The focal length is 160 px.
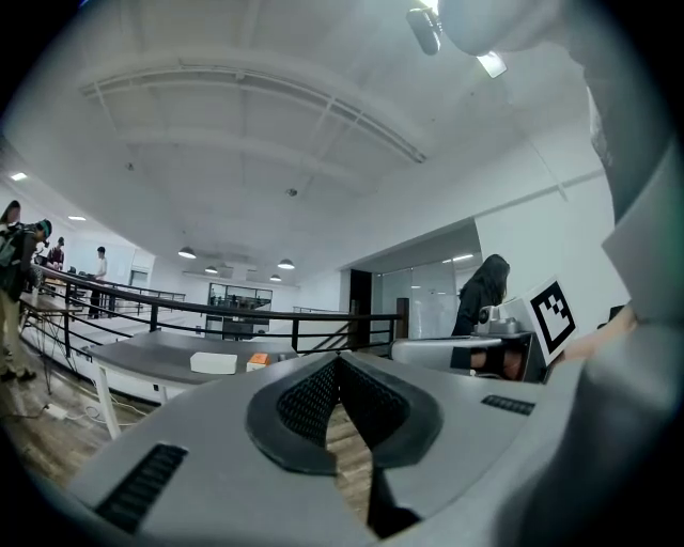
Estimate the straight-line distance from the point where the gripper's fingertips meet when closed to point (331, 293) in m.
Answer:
4.90

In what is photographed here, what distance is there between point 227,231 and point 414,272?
20.273 ft

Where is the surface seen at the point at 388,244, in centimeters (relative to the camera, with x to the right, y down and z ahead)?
(88.3, -56.0, 282.1)

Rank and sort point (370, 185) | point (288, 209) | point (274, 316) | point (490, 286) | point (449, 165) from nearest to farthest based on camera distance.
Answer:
point (490, 286)
point (274, 316)
point (449, 165)
point (370, 185)
point (288, 209)

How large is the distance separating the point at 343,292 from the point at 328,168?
10.647ft

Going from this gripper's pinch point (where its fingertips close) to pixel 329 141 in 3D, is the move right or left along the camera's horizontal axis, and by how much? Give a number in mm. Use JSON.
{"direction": "left", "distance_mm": 163}

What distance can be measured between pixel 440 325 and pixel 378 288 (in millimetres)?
2330

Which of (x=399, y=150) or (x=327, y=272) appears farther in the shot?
(x=327, y=272)

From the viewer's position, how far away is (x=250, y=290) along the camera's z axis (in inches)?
237.08

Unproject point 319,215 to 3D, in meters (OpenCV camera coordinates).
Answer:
(-0.561, -1.646, 4.271)

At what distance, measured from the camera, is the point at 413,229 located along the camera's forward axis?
7.729ft

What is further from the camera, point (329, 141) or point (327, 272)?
point (327, 272)

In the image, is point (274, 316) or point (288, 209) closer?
point (274, 316)

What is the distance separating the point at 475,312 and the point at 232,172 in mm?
4292

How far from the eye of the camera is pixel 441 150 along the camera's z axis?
1842mm

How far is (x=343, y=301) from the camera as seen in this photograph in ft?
15.43

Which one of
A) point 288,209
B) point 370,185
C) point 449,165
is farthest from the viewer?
point 288,209

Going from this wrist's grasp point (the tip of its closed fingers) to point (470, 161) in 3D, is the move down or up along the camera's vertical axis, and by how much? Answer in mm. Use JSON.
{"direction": "up", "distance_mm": 1515}

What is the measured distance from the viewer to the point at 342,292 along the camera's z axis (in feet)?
15.51

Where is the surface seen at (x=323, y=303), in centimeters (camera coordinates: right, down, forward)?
(-54.6, 97.7, 539.2)

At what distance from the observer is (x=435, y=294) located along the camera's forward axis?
3.77m

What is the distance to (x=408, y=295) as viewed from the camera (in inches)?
176.87

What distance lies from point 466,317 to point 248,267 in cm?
695.0

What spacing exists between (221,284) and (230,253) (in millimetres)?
1378

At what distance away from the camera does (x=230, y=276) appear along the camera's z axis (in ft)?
19.11

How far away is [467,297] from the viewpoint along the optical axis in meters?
0.97

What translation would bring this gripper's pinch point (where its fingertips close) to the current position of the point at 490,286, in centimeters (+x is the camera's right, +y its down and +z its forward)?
(105.0, 2.9, 78.6)
